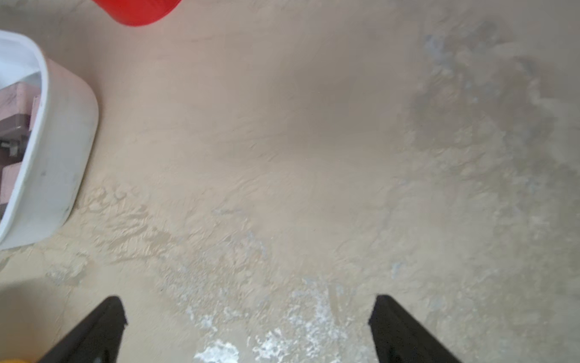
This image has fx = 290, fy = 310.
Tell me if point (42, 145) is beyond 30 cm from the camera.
No.
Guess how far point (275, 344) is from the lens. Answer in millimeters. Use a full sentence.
Point (275, 344) sits 207 mm from the camera.
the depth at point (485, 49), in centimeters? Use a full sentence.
The estimated depth of point (485, 49) from the camera is 20.2 cm.
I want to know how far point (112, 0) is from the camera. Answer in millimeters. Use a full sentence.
The range from the camera to point (112, 0) is 206 mm.
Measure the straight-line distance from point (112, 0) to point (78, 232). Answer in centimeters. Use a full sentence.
The 3D distance between point (112, 0) and point (78, 232) comes to 18.7 cm.
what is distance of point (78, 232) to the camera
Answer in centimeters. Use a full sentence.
Point (78, 232) lies at roughly 23.3 cm from the camera.
